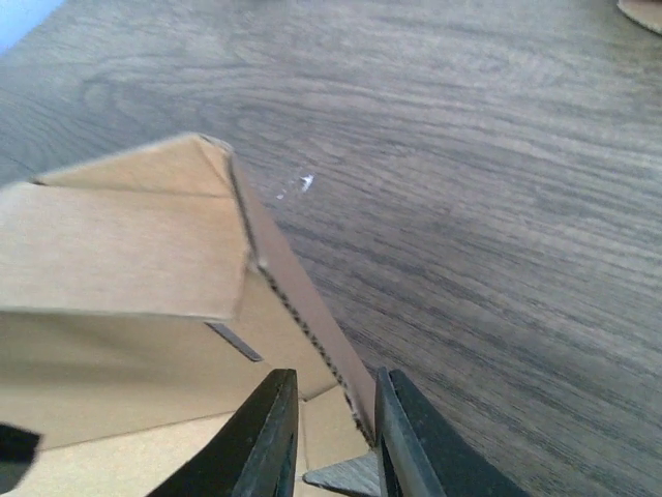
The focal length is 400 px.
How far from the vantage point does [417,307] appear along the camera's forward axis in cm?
17.5

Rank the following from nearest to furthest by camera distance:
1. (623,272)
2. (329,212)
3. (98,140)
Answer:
(623,272)
(329,212)
(98,140)

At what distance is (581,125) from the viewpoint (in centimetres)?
19.4

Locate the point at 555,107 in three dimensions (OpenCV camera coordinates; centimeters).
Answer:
(11.6, -7.2, 20.4)

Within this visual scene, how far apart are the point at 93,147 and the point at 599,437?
364 mm

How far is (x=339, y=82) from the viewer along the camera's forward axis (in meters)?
0.27

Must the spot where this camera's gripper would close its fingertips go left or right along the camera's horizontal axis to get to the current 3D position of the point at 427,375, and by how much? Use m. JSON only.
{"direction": "right", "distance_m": 0.038}

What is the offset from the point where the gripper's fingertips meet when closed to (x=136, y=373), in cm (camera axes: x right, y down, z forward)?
(-6.5, 0.6, 3.6)

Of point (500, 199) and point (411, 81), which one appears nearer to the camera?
point (500, 199)

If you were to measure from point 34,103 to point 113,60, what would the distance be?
3.55 inches

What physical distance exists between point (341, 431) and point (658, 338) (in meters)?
0.12

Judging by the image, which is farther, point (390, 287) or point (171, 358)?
point (390, 287)

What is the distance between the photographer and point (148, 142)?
29.9cm

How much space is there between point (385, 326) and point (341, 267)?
37mm

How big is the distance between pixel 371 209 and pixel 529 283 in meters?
0.08

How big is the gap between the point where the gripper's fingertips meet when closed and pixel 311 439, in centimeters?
7.6

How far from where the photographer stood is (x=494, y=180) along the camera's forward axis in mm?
194

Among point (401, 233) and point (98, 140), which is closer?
point (401, 233)

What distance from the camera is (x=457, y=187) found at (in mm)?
198

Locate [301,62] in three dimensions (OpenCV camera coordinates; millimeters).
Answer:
(-20, -134, 290)

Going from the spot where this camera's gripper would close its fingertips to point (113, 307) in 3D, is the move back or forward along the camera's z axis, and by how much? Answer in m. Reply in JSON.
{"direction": "back", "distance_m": 0.039}

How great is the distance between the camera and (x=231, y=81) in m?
0.31

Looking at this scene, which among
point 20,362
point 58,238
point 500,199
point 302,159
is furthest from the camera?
point 302,159

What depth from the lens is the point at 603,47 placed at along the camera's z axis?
0.21 meters

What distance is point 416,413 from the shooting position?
0.07 m

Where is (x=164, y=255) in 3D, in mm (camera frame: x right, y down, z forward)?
(-25, 1, 62)

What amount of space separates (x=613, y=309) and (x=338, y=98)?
189mm
